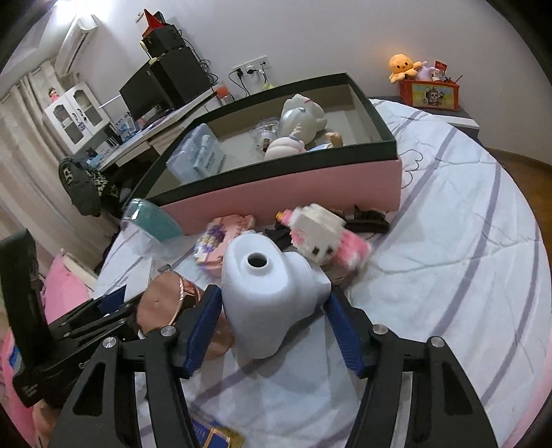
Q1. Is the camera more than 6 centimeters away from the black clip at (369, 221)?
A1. Yes

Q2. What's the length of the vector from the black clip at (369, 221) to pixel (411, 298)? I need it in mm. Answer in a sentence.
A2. The vector from the black clip at (369, 221) to pixel (411, 298) has a length of 59 millimeters.

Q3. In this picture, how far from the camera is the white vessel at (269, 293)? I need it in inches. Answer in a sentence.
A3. The range from the camera to the white vessel at (269, 293) is 3.4 inches.

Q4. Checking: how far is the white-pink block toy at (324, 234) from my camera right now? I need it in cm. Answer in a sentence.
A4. The depth of the white-pink block toy at (324, 234) is 9.7 centimeters.

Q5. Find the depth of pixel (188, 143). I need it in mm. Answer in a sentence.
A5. The range from the camera to pixel (188, 143) is 220 millimeters.

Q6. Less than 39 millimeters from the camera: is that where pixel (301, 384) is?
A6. No

